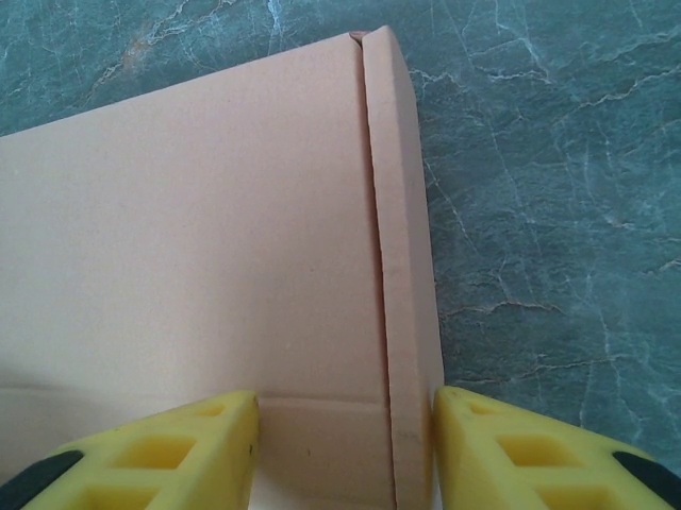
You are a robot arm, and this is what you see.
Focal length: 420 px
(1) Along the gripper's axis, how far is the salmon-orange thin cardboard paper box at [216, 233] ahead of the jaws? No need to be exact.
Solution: 0.02 meters
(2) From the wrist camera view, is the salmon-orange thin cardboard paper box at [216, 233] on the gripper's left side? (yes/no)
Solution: Yes
